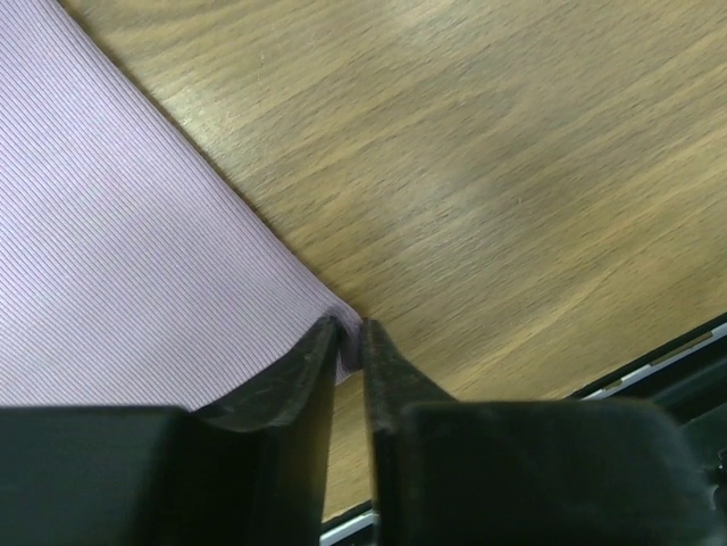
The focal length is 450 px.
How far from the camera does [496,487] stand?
3.0 cm

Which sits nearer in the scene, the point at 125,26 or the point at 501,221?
the point at 125,26

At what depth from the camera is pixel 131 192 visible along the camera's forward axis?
0.438 ft

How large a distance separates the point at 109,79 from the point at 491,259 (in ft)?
0.422

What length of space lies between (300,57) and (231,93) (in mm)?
23

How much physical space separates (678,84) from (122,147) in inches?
6.84

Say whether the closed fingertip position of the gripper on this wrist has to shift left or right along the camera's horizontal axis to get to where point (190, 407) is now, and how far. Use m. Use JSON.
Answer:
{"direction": "left", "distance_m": 0.057}

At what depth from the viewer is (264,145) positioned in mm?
134

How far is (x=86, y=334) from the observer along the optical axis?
0.476 feet

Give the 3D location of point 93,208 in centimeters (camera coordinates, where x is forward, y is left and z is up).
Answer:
(13.4, 8.3, 2.1)

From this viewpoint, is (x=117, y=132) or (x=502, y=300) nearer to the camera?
(x=117, y=132)

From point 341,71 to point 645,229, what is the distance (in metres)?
0.117

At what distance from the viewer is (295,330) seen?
0.499ft

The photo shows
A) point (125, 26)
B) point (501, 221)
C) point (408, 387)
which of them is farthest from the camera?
point (501, 221)

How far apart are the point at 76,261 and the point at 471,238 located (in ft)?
0.417

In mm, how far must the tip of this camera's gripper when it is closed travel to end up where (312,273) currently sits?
22

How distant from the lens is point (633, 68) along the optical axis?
138mm

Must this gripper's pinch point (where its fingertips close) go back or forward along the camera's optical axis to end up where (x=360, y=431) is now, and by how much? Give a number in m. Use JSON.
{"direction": "forward", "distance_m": 0.019}

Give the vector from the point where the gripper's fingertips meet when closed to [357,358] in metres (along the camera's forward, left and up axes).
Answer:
(0.006, -0.003, -0.012)

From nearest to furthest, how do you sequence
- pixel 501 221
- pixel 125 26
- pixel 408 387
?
pixel 408 387
pixel 125 26
pixel 501 221

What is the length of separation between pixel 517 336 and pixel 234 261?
4.07 inches

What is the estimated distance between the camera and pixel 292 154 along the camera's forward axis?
0.444 feet

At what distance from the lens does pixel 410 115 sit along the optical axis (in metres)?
0.135

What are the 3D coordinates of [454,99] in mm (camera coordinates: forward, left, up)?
(135, -27, 55)

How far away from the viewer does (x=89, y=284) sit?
14.0 cm

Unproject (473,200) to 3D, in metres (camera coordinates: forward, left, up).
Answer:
(0.146, -0.035, 0.026)
